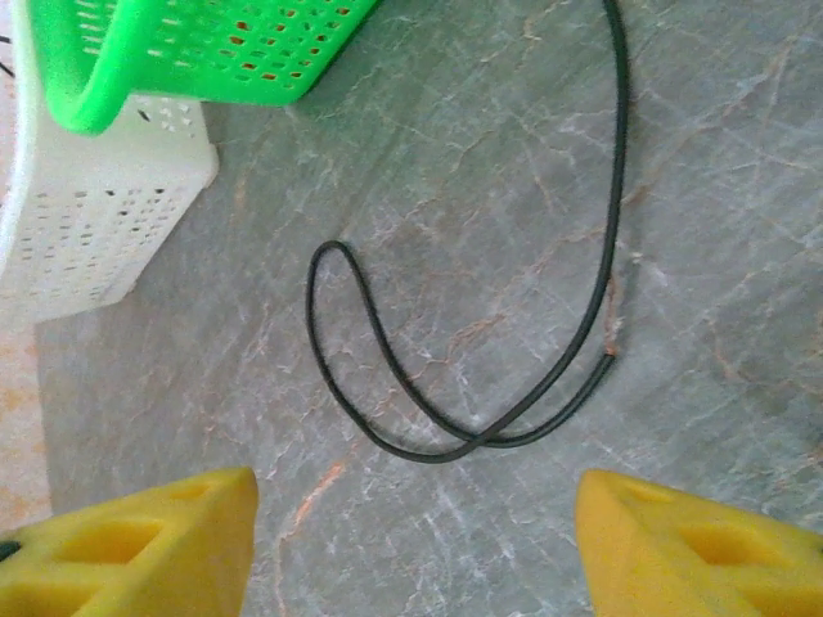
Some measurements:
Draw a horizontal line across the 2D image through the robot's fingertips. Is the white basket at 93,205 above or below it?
Above.
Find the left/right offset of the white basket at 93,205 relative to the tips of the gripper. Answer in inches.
Left 6.7 in.
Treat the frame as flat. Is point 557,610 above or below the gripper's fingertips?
Below.
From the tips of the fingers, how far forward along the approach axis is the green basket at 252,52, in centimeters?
About 14.9 cm.
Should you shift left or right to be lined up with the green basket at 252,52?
Left.
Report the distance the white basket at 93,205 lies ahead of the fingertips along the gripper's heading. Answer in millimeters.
About 190 mm.
